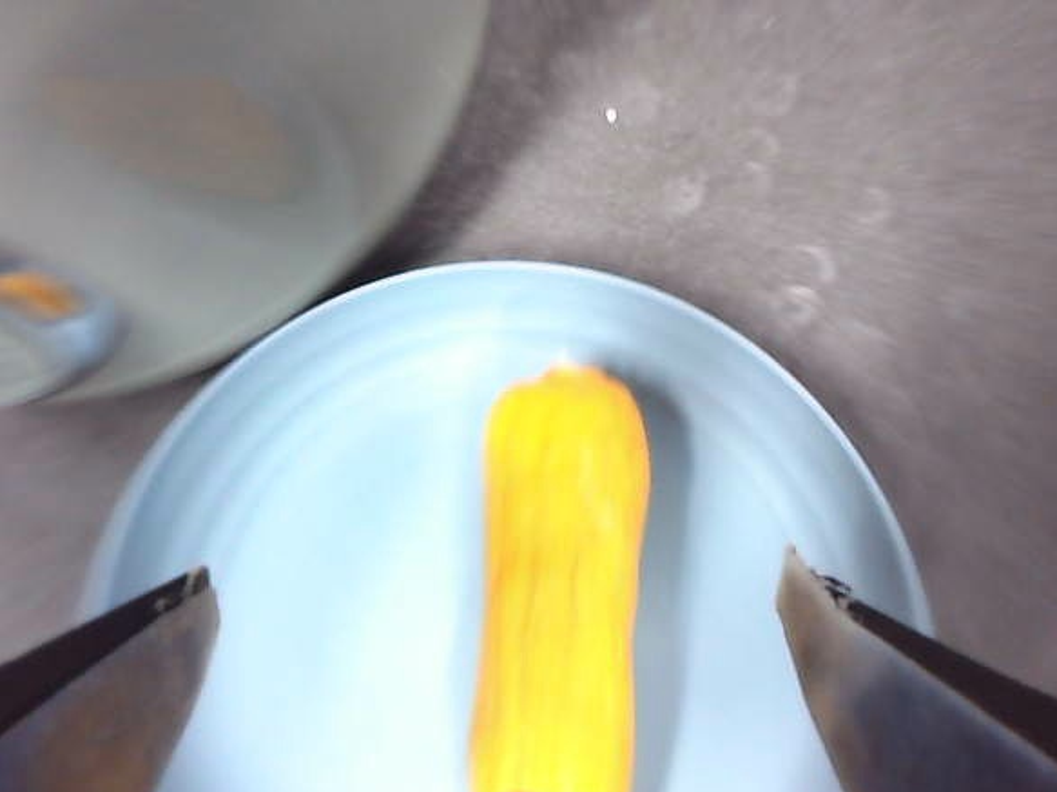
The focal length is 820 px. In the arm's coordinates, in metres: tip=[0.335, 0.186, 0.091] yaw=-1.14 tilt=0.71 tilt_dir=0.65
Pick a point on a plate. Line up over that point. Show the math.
Plate: at (316, 475)
Going straight down, the gripper lands at: (542, 618)
Error right in the picture ≈ -0.069 m
Error up in the picture ≈ 0.042 m
Picture right, in the arm's axes = (cos(yaw), sin(yaw)) = (cos(-1.14), sin(-1.14)) = (0.418, -0.909)
Picture up, in the arm's axes = (-sin(yaw), cos(yaw)) = (0.909, 0.418)
Move = error right × picture right + error up × picture up = -0.069 × (0.418, -0.909) + 0.042 × (0.909, 0.418) = (0.009, 0.080) m
New position = tip + move = (0.335, 0.186) + (0.009, 0.080) = (0.344, 0.266) m
Length of the move = √(0.009² + 0.080²) = 0.081 m
Lined up before the move (within 0.02 m)? 0.081 ≥ 0.02, so no
